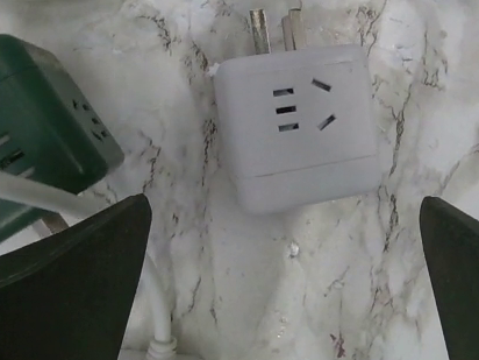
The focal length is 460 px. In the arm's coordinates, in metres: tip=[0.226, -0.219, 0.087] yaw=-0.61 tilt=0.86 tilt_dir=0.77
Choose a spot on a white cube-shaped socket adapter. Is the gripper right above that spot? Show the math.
White cube-shaped socket adapter: at (297, 129)
Going straight down, the gripper lands at: (276, 200)
Gap right in the picture ≈ 0.008 m
Gap up in the picture ≈ 0.025 m
Picture right, in the arm's axes = (cos(yaw), sin(yaw)) = (cos(-0.61), sin(-0.61)) = (0.820, -0.573)
Picture up, in the arm's axes = (-sin(yaw), cos(yaw)) = (0.573, 0.820)
Move = gap right × picture right + gap up × picture up = 0.008 × (0.820, -0.573) + 0.025 × (0.573, 0.820) = (0.021, 0.016) m
Goal = tip + move = (0.226, -0.219) + (0.021, 0.016) = (0.247, -0.203) m
Distance to move = √(0.021² + 0.016²) = 0.026 m
Lined up (within 0.02 m)? 0.026 ≥ 0.02, so no
